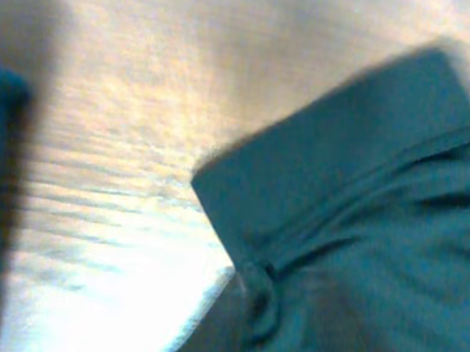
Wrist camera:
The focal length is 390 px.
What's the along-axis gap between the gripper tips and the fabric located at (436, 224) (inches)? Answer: about 6.2 in
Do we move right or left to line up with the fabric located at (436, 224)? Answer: right
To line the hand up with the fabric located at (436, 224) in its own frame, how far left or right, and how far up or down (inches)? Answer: right by 4.4 in and down by 4.0 in
